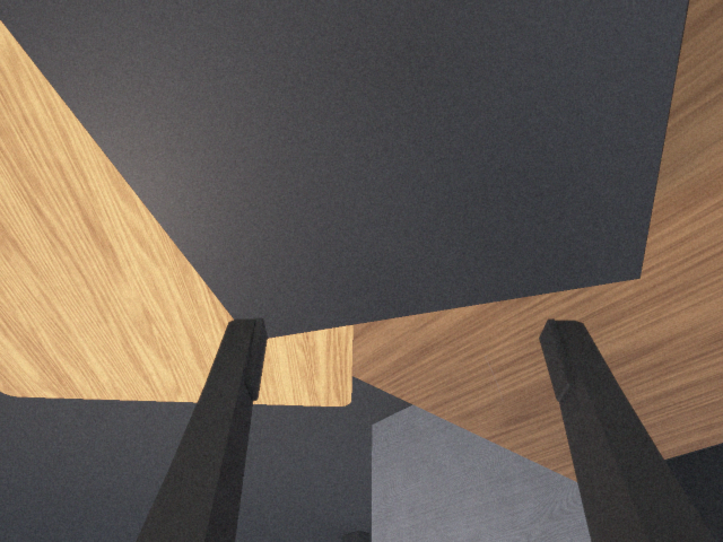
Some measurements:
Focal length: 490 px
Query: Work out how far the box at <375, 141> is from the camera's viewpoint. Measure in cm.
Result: 17.2 centimeters
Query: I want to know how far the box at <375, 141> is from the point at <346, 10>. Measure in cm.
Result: 4.4 centimeters
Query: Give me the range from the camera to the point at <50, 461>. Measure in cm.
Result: 215.4 centimeters
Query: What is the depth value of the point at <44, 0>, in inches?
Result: 5.5 inches
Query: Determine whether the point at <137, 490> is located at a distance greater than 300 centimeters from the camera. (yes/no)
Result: no
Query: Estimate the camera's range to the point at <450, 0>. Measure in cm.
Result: 13.9 centimeters
